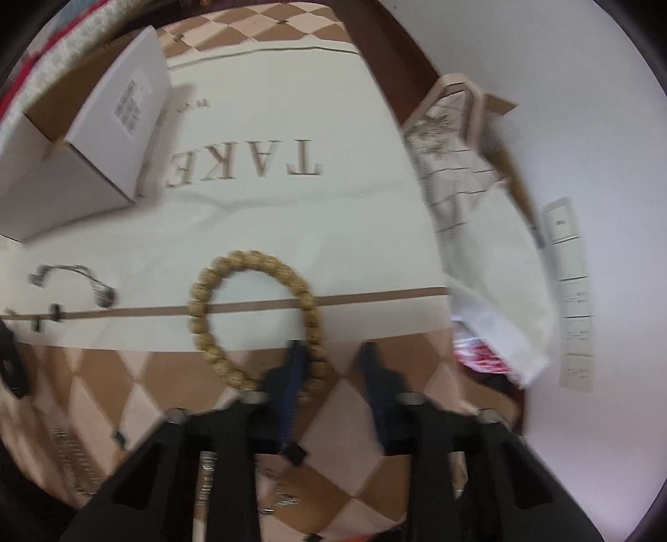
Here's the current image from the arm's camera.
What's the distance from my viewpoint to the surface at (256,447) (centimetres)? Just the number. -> 6.7
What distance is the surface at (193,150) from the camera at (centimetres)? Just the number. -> 13.1
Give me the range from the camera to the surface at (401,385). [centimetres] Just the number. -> 9.2
